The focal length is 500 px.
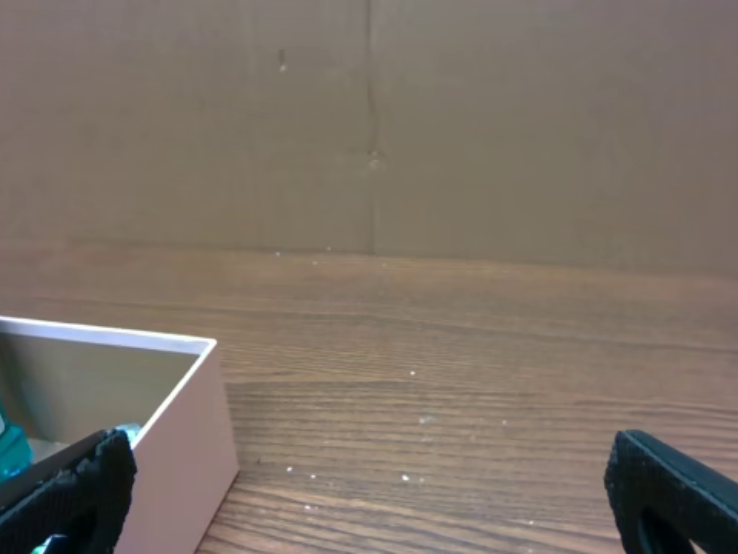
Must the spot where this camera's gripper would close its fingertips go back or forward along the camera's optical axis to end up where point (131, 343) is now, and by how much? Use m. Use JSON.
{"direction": "forward", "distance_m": 0.207}

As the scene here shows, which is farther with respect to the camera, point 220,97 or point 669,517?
point 220,97

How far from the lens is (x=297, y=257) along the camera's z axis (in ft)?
2.093

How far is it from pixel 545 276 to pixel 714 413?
239 mm

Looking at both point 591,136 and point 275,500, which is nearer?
point 275,500

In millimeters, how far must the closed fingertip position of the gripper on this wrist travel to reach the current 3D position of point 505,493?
254

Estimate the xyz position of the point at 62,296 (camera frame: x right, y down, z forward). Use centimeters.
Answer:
(-34.7, 2.2, 55.6)

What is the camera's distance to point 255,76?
1.843 ft

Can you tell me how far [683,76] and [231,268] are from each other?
1.741 feet

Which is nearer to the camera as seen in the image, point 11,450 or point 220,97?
point 11,450

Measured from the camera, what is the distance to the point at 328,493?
0.313m

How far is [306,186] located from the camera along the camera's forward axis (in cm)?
61.3

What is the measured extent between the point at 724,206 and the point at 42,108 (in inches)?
32.19

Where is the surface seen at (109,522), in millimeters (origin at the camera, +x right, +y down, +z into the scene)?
(-46, 44, 87)

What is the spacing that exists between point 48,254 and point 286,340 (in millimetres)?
414

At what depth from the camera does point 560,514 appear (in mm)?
297

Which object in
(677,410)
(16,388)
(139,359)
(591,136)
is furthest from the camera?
(591,136)

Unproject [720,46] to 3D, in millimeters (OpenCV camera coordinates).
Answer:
(337, -221, 477)

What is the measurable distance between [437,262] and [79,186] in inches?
19.28

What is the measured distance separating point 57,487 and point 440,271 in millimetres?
538

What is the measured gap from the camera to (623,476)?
0.090 m

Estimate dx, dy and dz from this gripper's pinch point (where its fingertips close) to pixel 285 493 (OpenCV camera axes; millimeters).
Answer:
(-52, 102, 218)

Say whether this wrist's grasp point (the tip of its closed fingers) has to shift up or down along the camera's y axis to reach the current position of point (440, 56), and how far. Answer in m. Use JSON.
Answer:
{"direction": "up", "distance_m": 0.266}

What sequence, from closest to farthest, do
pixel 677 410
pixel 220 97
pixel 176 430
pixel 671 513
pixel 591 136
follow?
1. pixel 671 513
2. pixel 176 430
3. pixel 677 410
4. pixel 591 136
5. pixel 220 97

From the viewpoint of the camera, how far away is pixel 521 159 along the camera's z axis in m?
0.557

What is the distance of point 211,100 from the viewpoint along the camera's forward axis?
0.583 metres

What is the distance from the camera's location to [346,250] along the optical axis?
2.114ft
